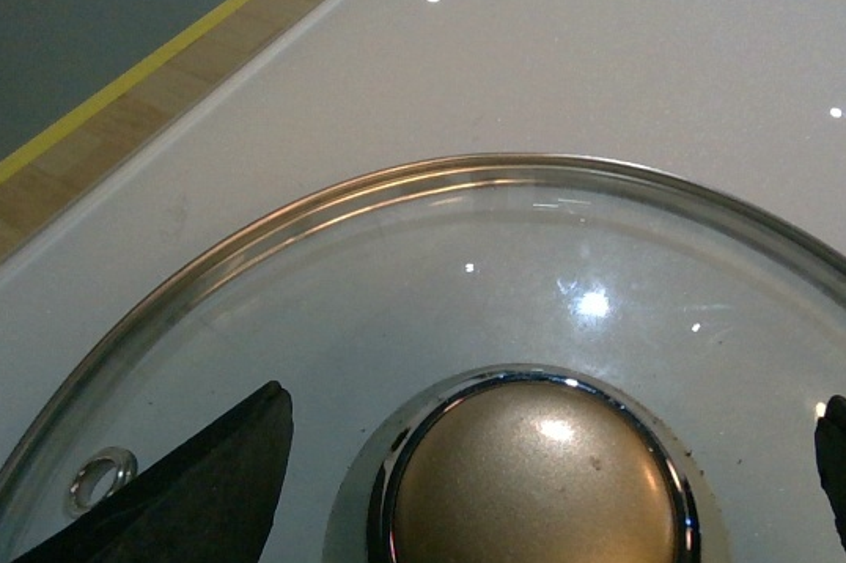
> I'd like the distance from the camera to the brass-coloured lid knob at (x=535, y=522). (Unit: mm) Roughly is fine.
78 millimetres.
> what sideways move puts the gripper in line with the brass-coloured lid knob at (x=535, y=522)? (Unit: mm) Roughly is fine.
Left: 4 millimetres.
